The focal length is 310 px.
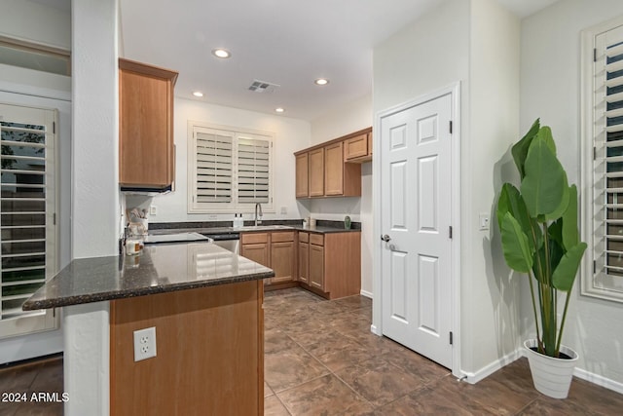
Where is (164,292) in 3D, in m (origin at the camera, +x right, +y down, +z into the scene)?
(-0.63, 0.37, 1.32)

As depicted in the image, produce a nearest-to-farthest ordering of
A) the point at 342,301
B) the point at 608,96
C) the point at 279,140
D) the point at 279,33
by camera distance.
the point at 608,96 < the point at 279,33 < the point at 342,301 < the point at 279,140

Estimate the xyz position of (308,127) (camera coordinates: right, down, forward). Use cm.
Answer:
(-6, -149, 564)

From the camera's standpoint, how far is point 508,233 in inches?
81.7

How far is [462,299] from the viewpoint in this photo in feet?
7.39

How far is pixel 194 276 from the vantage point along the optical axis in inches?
57.4

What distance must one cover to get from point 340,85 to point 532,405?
3649 millimetres

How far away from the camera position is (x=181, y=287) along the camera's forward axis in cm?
132

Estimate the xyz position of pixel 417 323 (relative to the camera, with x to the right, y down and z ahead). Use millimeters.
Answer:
(900, 987, 2611)

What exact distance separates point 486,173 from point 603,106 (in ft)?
2.89

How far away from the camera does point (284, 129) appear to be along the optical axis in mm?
5395

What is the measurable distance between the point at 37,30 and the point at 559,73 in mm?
4084

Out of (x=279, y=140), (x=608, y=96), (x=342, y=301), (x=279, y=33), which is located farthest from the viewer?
(x=279, y=140)

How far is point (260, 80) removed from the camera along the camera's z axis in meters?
3.81

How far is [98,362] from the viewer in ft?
4.18

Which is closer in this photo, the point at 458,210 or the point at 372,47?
the point at 458,210

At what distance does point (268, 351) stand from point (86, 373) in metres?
1.60

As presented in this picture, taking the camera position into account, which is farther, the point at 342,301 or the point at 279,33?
the point at 342,301

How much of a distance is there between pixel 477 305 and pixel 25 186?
357 cm

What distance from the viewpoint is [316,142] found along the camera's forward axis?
17.8 feet

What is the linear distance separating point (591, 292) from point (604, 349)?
386 millimetres

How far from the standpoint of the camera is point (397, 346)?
2.75m

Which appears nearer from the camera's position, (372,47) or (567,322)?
(567,322)
